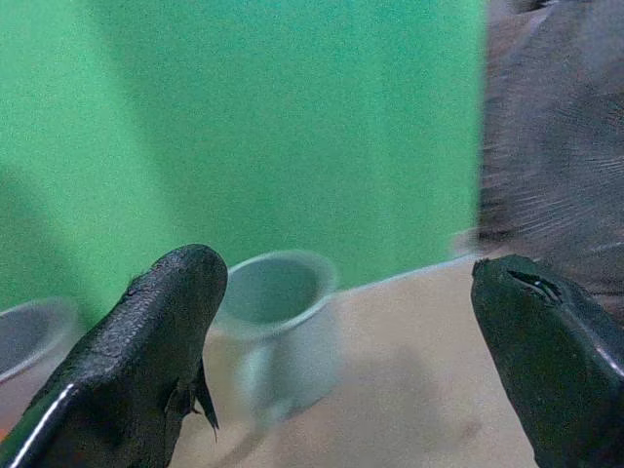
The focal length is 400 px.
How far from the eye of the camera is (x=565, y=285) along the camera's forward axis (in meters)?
0.076

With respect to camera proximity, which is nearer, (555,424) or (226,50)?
(555,424)

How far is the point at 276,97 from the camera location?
1.047 feet

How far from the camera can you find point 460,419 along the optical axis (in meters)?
0.241

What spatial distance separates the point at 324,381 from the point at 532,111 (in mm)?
434

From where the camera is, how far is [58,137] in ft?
0.972

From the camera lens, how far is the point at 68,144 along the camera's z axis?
30.0 centimetres

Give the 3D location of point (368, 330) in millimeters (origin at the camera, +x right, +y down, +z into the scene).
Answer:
(42, 79, 328)

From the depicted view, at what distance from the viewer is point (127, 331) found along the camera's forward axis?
2.48 inches

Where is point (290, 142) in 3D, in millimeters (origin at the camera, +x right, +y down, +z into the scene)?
(-23, -79, 339)

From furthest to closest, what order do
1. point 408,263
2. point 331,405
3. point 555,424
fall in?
point 408,263 → point 331,405 → point 555,424

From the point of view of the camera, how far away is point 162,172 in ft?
1.063

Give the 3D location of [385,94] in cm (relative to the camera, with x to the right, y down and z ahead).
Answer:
(5.9, -12.1, 33.9)

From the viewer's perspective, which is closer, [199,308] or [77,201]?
[199,308]

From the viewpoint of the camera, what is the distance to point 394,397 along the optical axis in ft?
0.872

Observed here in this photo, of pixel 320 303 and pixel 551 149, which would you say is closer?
pixel 320 303

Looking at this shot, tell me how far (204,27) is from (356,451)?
30.5 centimetres

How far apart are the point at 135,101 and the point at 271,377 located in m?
0.230

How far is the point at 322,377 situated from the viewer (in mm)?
291

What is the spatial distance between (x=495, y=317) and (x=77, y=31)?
1.045 feet

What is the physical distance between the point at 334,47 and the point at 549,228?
433 mm

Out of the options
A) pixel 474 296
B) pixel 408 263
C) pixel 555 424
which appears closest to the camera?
pixel 555 424

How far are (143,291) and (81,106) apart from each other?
282 millimetres
